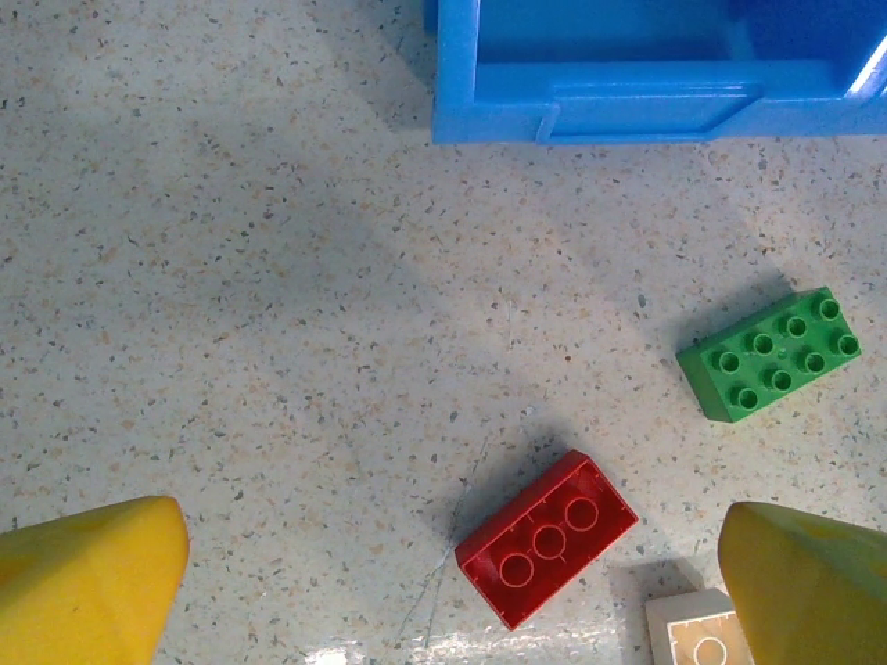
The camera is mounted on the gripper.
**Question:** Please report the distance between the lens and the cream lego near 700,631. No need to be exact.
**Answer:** Around 8 inches

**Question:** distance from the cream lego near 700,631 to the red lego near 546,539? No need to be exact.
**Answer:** Around 3 inches

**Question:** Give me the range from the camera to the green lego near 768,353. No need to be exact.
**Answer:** Around 8 inches

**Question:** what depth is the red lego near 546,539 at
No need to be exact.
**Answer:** Around 8 inches

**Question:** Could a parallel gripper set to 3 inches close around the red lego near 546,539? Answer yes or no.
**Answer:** Yes

